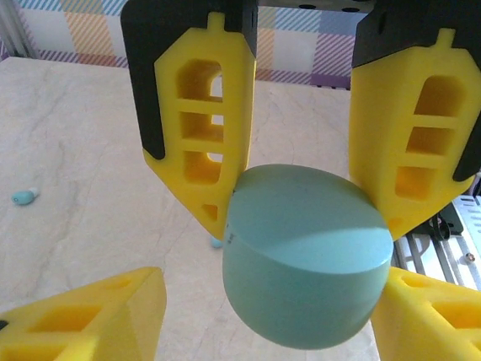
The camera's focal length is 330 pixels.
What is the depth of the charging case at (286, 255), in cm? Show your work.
Physical size ≈ 3.6 cm
Edge pixels: (224, 244), (388, 273)
Size in the image = √((388 - 224)² + (273 - 244)²) = 167 px
Depth = focal length × physical size / size in the image = 330 × 3.6 / 167 = 7.1 cm
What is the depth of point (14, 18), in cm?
68.0
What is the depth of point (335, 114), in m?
0.579
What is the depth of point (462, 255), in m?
0.375
